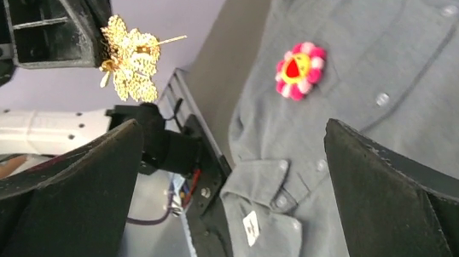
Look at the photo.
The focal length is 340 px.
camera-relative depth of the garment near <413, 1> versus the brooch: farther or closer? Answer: farther
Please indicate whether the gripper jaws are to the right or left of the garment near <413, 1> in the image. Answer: left
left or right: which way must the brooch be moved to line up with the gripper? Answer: right
